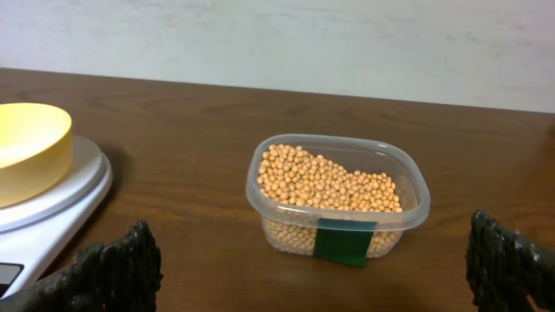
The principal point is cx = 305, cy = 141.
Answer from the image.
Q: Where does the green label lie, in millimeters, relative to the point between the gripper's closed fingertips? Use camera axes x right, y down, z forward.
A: (31, 55, 174)
